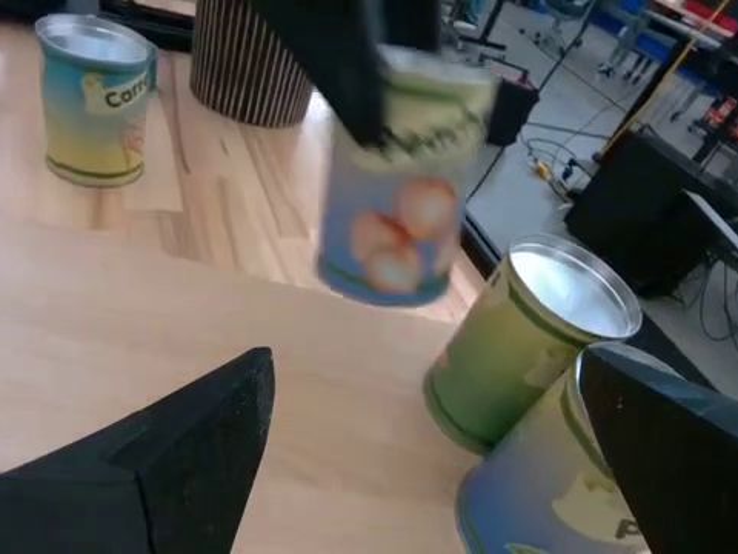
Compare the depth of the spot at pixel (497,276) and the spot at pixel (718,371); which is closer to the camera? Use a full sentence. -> Between the spot at pixel (718,371) and the spot at pixel (497,276), the nearer to the camera turns out to be the spot at pixel (497,276).
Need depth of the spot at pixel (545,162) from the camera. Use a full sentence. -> The spot at pixel (545,162) lies at roughly 2.93 meters from the camera.
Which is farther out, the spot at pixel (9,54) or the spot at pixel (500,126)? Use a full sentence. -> Looking at the spot at pixel (9,54) and the spot at pixel (500,126), the one further back is the spot at pixel (500,126).
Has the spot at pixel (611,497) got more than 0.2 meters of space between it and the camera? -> No
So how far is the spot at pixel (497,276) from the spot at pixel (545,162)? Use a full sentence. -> The spot at pixel (545,162) lies at a distance from the spot at pixel (497,276) of about 2.96 meters.
